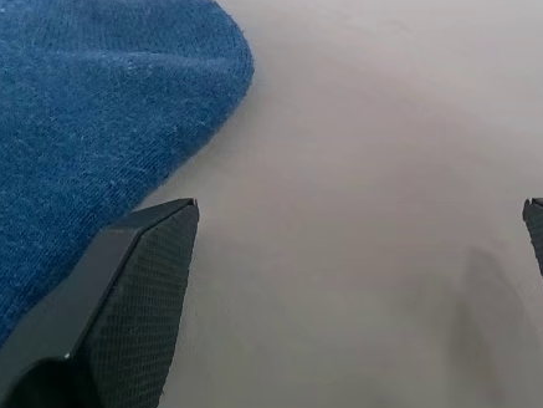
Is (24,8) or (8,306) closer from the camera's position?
(8,306)

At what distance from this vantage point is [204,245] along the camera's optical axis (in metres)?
0.11

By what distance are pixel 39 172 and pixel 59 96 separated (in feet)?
0.07

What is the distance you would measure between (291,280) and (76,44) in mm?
81

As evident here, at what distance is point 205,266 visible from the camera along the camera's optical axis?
0.11m

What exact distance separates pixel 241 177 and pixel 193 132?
0.052 feet

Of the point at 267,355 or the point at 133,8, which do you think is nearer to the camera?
the point at 267,355

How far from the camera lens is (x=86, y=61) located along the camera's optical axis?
0.398 feet

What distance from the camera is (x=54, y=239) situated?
0.313 feet

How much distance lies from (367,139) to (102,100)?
66 mm

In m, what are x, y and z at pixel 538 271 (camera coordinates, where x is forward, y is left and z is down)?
(0.107, -0.061, 0.016)

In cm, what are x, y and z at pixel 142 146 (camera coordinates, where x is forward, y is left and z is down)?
(11.2, 2.9, -1.3)

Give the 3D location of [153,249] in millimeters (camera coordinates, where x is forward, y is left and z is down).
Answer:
(78, 18, 7)

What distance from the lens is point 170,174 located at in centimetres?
12.0

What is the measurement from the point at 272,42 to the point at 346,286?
0.265ft

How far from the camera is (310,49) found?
148 mm

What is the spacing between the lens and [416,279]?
0.349 ft

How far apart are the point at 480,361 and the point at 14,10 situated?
13.8 cm

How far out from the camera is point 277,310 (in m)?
0.10

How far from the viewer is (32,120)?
0.11m

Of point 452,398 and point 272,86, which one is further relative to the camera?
point 272,86
